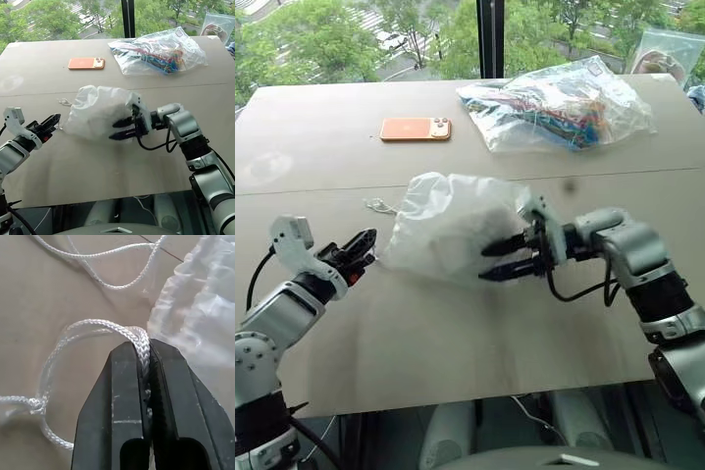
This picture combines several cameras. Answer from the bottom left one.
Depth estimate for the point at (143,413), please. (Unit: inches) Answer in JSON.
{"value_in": 2.6}
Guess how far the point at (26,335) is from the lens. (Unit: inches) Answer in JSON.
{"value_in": 4.9}
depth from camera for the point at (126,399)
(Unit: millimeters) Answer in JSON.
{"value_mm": 67}
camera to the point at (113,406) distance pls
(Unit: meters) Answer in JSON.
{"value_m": 0.065}
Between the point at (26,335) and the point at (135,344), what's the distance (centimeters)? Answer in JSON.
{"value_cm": 5.7}
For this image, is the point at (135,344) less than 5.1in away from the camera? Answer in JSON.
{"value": true}
